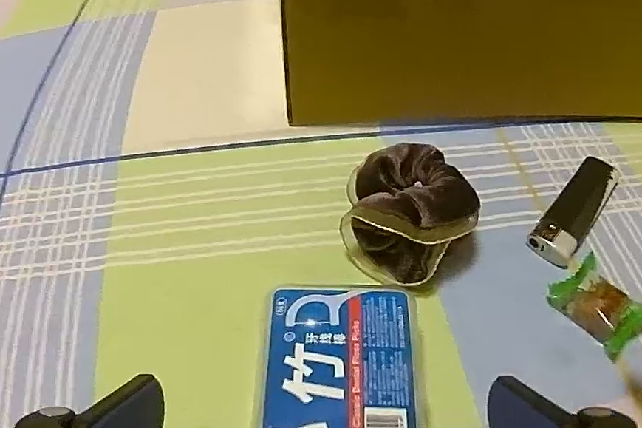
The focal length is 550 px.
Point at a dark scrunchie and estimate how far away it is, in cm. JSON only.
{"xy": [408, 216], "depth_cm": 21.6}
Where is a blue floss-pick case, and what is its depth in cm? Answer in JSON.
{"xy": [340, 404], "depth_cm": 16.9}
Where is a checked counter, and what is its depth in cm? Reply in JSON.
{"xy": [61, 238], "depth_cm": 25.2}
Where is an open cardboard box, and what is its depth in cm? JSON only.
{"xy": [519, 16], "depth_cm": 25.0}
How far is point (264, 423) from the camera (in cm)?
16.4
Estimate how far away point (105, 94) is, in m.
0.323
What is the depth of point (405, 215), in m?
0.215
